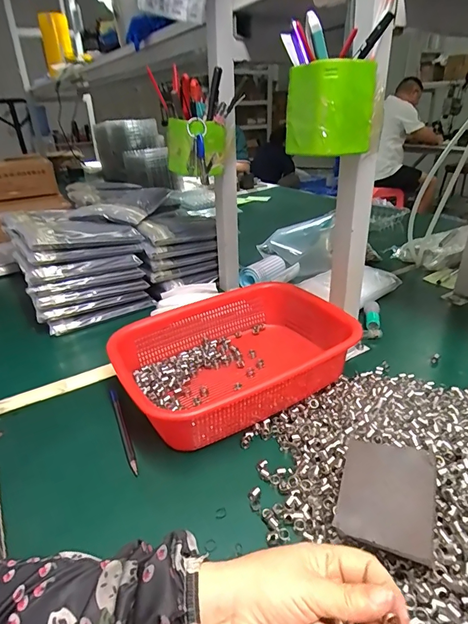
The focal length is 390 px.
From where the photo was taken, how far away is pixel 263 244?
104.2cm

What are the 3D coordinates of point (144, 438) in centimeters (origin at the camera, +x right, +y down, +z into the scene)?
(-10.1, 14.3, 44.4)

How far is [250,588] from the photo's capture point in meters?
0.24

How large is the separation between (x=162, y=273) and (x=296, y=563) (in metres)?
0.56

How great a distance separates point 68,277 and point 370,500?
56.4cm

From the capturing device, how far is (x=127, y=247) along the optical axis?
714 mm

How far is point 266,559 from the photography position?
0.835 feet

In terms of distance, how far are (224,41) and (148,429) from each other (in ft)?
1.90

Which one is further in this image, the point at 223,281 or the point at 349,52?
the point at 223,281

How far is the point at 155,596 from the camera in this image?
9.02 inches

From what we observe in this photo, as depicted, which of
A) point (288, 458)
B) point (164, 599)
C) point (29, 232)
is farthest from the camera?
point (29, 232)

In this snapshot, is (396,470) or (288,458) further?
(288,458)

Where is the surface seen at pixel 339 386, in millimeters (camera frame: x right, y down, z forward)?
(131, 93, 493)

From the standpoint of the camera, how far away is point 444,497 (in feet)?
1.06

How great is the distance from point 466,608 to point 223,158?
62.2 cm

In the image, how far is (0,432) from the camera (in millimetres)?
462

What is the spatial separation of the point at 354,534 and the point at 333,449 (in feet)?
0.32

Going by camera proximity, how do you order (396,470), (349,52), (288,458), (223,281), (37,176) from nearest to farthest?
(396,470)
(349,52)
(288,458)
(223,281)
(37,176)

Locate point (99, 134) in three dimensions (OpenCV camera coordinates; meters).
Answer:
(-0.769, -1.019, 2.261)

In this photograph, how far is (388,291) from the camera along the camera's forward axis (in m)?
0.74

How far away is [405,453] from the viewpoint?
0.33 m

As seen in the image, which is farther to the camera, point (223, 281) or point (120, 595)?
point (223, 281)

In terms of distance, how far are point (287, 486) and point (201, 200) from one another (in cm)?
151.8
